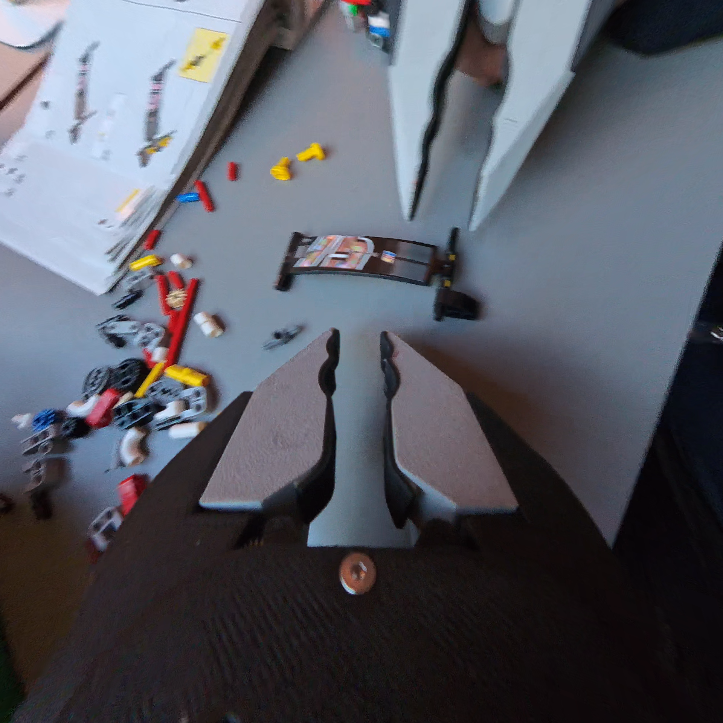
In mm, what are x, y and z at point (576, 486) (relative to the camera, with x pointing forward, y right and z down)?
(135, 96, 56)

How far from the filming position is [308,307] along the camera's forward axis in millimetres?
183

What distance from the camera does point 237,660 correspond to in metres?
0.04

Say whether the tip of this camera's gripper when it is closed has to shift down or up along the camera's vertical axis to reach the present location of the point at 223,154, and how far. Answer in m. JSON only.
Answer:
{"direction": "up", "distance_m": 0.143}

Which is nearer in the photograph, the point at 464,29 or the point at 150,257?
the point at 464,29

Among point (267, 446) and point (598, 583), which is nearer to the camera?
point (598, 583)

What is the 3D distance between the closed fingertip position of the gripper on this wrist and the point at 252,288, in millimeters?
86

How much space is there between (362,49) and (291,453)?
318 millimetres

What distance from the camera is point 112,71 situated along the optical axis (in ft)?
0.81

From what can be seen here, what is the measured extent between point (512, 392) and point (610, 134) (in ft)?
0.57

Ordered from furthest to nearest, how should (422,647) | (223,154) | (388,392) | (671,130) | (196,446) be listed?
(223,154) > (671,130) > (388,392) > (196,446) > (422,647)

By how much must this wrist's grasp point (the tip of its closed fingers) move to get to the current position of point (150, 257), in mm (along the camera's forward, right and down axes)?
(52, -142, -56)

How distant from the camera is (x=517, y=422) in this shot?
0.15 m

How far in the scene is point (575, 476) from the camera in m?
0.14

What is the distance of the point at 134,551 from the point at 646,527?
0.933ft

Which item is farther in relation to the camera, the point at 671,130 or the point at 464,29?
the point at 671,130

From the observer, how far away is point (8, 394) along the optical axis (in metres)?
0.20

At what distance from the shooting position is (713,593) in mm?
181

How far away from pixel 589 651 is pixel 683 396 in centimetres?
23.8

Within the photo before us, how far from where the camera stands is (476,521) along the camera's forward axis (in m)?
0.06

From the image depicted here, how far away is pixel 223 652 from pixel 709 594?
0.930 ft

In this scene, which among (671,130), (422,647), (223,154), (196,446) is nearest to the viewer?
(422,647)

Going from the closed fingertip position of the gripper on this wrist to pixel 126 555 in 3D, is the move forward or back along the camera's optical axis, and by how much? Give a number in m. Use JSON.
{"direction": "back", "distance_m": 0.097}

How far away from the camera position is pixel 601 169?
17.7 cm

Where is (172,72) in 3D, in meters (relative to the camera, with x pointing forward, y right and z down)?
(0.230, -0.143, -0.219)

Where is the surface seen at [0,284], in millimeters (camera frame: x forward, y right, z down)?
(229, -273, -58)

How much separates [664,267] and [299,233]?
0.20 meters
